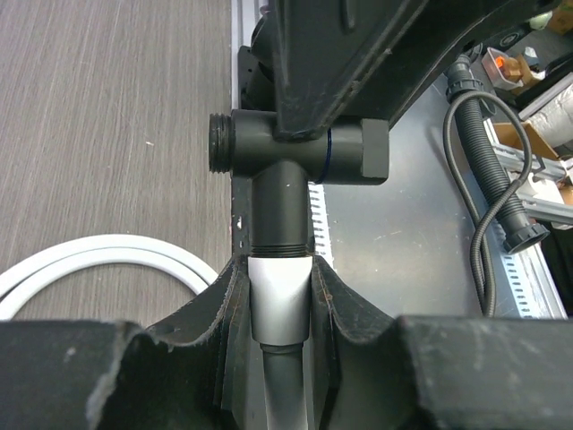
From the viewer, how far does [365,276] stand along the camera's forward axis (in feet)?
1.477

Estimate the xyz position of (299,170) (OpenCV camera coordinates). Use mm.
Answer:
(4, -16, 120)

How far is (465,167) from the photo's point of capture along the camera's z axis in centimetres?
64.1

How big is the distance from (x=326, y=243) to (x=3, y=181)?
34.2cm

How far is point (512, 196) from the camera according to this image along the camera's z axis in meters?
0.586

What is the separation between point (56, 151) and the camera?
0.352 metres

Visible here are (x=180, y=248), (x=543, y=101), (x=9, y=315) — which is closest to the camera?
(x=9, y=315)

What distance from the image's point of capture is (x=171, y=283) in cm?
34.6

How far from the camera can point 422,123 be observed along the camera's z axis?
0.647 m

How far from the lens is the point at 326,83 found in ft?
0.334

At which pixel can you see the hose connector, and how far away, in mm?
(279, 309), 117 mm

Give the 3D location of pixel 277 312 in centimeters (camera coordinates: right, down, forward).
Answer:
(-0.3, 3.2, 11.7)

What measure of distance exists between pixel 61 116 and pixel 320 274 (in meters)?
0.378

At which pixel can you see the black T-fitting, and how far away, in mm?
(295, 152), 118 mm

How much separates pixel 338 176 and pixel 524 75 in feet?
10.766

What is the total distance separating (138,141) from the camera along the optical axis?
395 mm

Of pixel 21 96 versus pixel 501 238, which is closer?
pixel 21 96

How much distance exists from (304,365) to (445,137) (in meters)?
0.612
